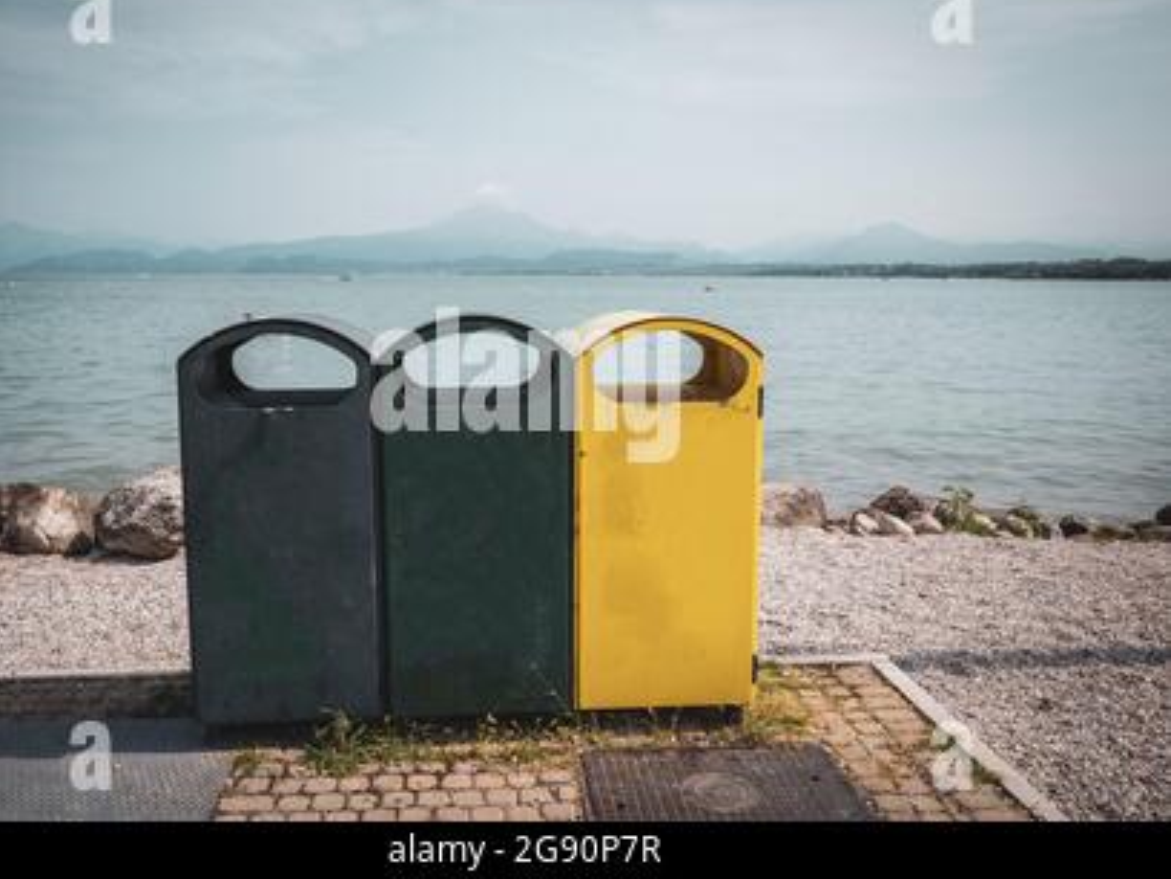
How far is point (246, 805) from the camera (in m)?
3.994
